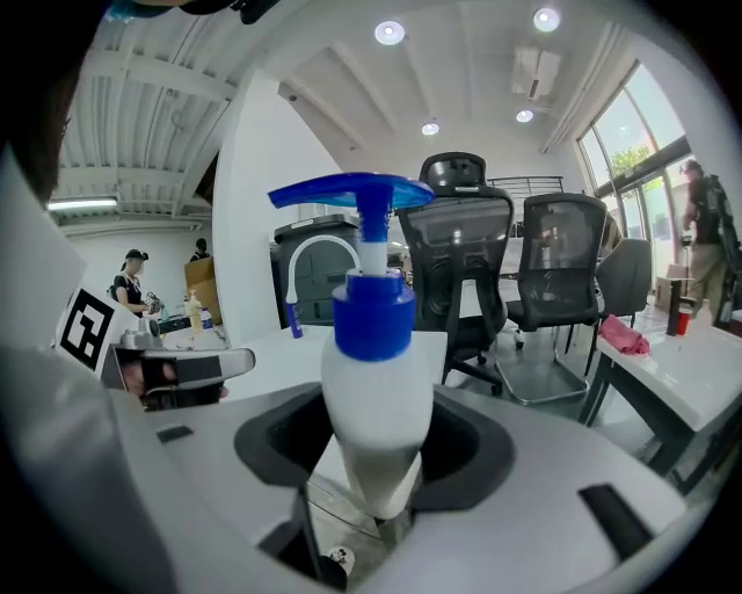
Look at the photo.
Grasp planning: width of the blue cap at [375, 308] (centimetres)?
3 centimetres
